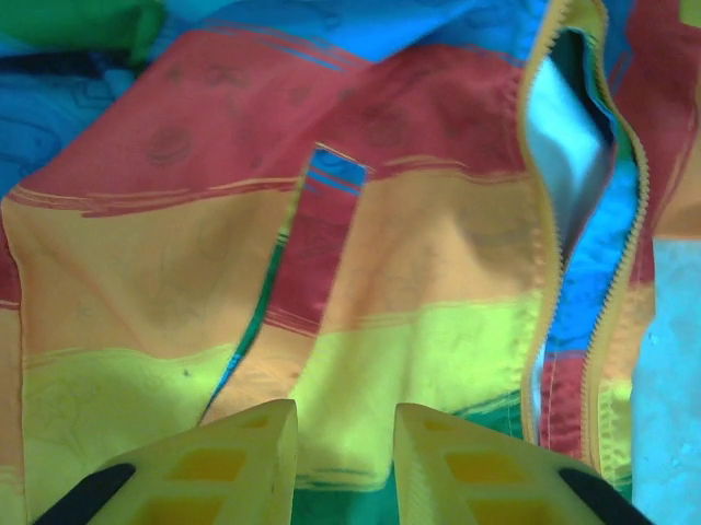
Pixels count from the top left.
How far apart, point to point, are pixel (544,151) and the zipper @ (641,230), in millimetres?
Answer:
around 60 millimetres
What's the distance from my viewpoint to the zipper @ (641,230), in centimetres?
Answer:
around 20.6 centimetres
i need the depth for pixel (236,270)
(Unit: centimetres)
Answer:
around 15.6 centimetres
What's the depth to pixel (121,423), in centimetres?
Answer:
around 15.4 centimetres
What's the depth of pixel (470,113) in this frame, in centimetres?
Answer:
around 18.5 centimetres
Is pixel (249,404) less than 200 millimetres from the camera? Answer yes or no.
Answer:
yes
